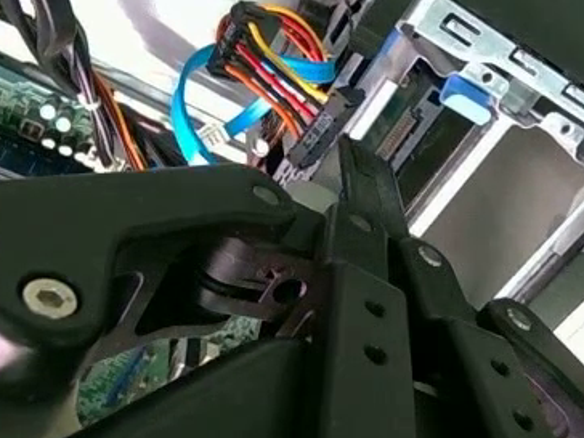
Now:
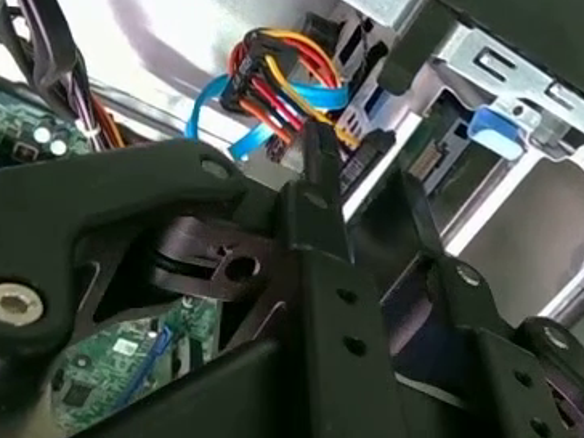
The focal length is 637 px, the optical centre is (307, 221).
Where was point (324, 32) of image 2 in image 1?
[318, 15]
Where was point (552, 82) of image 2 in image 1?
[516, 48]
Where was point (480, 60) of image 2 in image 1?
[446, 25]
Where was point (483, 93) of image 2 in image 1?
[453, 60]
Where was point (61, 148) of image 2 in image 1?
[66, 125]
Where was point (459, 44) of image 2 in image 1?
[426, 9]
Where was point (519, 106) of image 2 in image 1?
[487, 73]
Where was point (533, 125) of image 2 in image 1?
[502, 92]
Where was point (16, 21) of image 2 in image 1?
out of view
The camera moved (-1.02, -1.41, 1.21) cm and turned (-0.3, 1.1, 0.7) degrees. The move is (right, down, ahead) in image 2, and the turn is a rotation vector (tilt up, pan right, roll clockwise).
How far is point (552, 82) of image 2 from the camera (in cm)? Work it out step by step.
Same point in image 1: (516, 48)
Lens distortion: small
Corrected for the turn = (516, 48) rotated by (0.3, -1.1, -0.7) degrees = (501, 43)
Parallax in x = 501 - 552 = -51 px
Pixels from centre = 501 - 307 = 194 px
Depth = (focal length × move right - pixels from centre × move ahead) / parallax = (637 × (-1.02) - 194 × 1.21) / (-51) = (-649.74 - 234.74) / (-51) = -884.48 / (-51) = 17.3 cm
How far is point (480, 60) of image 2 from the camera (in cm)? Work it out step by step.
Same point in image 1: (446, 25)
Lens distortion: small
Corrected for the turn = (446, 25) rotated by (0.3, -1.1, -0.7) degrees = (431, 21)
Parallax in x = 431 - 480 = -49 px
Pixels from centre = 431 - 307 = 124 px
Depth = (focal length × move right - pixels from centre × move ahead) / parallax = (637 × (-1.02) - 124 × 1.21) / (-49) = (-649.74 - 150.04) / (-49) = -799.78 / (-49) = 16.3 cm
